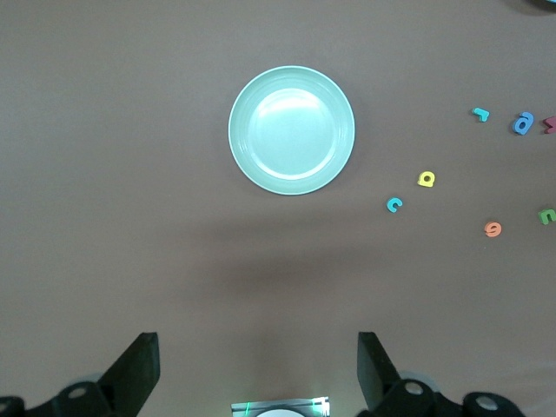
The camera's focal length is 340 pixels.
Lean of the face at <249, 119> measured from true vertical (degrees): 69°
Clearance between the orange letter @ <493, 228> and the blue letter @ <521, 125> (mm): 147 mm
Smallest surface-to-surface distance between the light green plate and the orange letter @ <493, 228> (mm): 276 mm
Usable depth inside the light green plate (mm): 19 mm
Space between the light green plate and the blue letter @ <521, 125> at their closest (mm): 263 mm
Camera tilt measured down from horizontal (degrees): 78°
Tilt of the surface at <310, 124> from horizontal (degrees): 1°
